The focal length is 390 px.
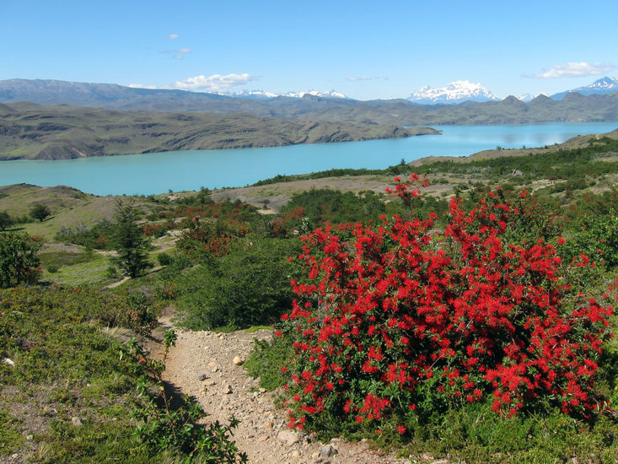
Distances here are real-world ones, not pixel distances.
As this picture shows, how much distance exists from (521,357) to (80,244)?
37.1m

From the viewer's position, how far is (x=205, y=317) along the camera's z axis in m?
11.2

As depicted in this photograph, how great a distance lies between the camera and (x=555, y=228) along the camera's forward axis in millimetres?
13214

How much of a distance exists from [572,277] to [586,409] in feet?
8.70

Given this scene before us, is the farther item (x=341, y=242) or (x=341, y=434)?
(x=341, y=242)

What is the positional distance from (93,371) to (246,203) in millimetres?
38355

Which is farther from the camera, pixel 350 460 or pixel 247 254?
pixel 247 254

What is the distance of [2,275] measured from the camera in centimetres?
1262

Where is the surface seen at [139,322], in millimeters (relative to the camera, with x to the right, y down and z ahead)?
(-4652, 2491, 10926)

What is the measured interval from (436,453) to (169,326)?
851 centimetres

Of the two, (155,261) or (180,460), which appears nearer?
(180,460)

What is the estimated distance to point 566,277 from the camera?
25.0 ft

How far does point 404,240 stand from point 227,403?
4.29 metres

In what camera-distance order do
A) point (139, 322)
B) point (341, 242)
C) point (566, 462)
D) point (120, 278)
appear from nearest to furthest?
point (566, 462)
point (341, 242)
point (139, 322)
point (120, 278)

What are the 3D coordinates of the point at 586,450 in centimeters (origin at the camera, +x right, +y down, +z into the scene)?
(342, 269, 479)

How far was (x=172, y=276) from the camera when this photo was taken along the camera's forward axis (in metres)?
16.6

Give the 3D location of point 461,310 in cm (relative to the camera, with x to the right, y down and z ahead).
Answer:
(222, 114, 570)

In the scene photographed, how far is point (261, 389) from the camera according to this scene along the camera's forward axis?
7.53 m

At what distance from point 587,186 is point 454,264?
1227 inches

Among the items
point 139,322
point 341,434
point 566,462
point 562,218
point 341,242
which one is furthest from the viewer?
point 562,218

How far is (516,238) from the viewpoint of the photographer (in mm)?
9415

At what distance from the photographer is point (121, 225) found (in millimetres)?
19963

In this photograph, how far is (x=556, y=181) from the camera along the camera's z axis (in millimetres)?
37054
